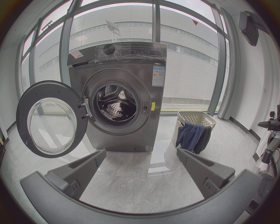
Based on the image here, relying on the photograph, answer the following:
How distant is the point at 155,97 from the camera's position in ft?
1.426

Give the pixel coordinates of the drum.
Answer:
[117,104]

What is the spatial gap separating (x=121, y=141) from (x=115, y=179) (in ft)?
1.031

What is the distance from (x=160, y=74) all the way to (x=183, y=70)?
3.489 ft

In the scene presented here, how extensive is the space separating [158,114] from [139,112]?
0.407 ft

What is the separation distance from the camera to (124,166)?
1.795ft

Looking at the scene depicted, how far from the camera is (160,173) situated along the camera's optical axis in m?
0.497

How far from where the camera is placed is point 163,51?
0.316m

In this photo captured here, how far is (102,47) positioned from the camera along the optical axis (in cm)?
29.5

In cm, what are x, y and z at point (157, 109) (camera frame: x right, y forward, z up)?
(11.1, 46.9, 1.5)

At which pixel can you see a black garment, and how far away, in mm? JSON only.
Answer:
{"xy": [204, 138], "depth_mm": 511}

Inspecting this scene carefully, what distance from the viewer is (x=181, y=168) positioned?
509 millimetres

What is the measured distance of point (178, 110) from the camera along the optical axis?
1.431 m

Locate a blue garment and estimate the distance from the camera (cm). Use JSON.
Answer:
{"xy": [190, 135], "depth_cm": 49.7}

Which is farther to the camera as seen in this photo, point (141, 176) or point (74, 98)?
point (141, 176)

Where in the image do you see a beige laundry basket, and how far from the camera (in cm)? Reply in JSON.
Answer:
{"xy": [195, 117], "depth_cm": 75.3}

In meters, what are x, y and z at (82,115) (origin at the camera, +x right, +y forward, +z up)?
(-0.366, 0.408, -0.024)

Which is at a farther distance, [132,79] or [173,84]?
[173,84]

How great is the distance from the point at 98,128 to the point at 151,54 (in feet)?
1.952

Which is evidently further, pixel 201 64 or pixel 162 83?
pixel 201 64

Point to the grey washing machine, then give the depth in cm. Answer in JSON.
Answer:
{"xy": [128, 140], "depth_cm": 58.3}

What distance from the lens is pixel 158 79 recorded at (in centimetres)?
38.9
